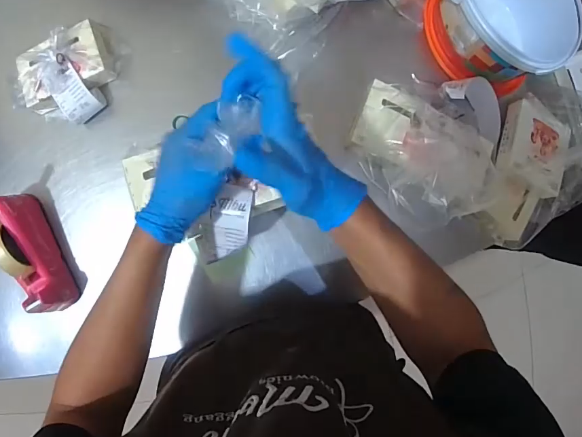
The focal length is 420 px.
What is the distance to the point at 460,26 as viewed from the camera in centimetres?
54.3

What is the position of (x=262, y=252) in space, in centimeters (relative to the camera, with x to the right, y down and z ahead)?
(-4.3, 5.1, 63.2)

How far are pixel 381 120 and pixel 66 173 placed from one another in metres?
0.509

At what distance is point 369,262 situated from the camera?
0.371 meters

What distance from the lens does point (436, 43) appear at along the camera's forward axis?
2.074ft

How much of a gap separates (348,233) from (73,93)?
1.558ft

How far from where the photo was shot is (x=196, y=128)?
0.364m

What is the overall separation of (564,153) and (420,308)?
430 mm

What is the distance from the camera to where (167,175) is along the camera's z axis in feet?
1.224

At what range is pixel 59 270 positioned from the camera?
0.573m

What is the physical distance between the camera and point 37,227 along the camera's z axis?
578mm

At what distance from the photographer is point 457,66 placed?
0.638 m

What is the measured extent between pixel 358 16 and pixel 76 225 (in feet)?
1.991

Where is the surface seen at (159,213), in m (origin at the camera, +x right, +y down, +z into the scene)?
(-0.122, -0.004, 0.375)

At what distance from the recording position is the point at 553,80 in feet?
2.185

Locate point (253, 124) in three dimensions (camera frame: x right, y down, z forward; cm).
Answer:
(-3.2, -8.1, 35.6)
